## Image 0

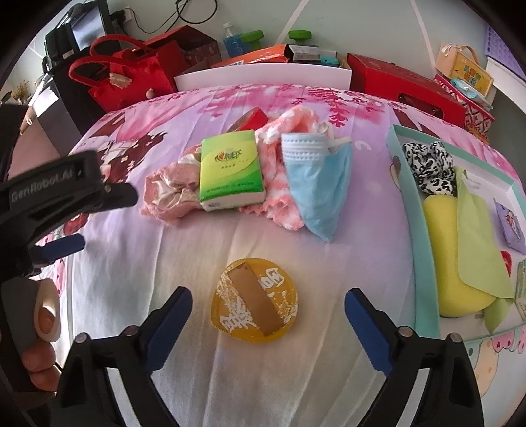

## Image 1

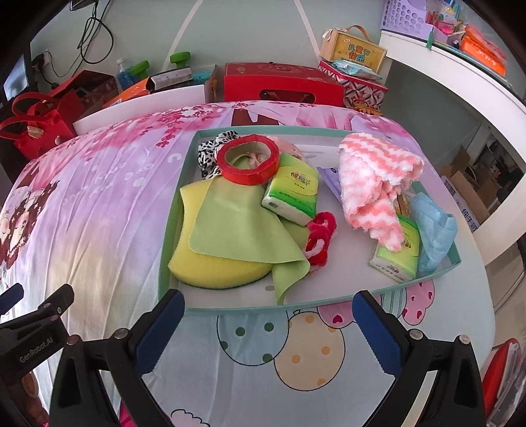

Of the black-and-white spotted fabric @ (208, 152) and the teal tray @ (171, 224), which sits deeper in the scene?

Looks like the black-and-white spotted fabric.

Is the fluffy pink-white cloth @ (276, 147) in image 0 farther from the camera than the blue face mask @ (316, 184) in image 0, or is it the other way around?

The fluffy pink-white cloth, by depth.

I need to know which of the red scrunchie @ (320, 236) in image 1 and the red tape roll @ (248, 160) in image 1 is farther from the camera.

That would be the red tape roll.

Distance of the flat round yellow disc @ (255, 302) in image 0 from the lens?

I'd say 10.5 cm.

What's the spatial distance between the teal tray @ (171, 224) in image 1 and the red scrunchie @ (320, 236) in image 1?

Just about 12.5 cm.

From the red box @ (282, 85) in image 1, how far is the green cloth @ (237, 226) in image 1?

~46.0 cm

